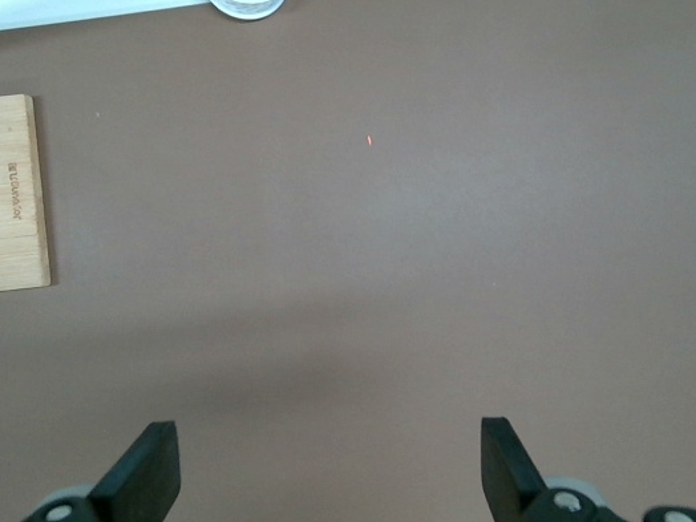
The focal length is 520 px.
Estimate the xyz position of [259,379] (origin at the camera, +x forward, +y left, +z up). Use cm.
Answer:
(64.0, 10.8, -14.5)

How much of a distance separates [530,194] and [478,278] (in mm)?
120

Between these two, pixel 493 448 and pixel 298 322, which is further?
pixel 298 322

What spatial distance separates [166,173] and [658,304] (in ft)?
2.040

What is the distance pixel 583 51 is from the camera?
605mm

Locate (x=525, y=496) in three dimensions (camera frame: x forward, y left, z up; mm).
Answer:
(114, -39, -52)

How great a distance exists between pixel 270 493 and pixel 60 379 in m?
0.298

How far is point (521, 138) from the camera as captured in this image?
24.11 inches

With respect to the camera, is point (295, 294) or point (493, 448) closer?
point (493, 448)

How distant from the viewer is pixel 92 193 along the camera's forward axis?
0.647m

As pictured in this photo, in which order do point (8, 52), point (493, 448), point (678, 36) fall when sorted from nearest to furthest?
point (493, 448) < point (678, 36) < point (8, 52)

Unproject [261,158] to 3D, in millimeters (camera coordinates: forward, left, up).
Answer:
(633, 107, 126)

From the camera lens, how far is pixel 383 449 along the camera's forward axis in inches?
24.89

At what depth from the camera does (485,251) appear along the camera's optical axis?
0.619 metres

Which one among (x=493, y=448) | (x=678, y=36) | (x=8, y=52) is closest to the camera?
(x=493, y=448)

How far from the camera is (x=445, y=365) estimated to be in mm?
625

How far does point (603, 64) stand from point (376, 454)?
1.807 feet

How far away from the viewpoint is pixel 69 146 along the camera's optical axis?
0.647 meters

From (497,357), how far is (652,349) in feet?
0.615

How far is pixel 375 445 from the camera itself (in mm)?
633

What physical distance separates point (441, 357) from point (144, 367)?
367 mm

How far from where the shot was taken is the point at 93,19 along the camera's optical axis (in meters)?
0.642

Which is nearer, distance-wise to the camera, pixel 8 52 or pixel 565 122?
pixel 565 122
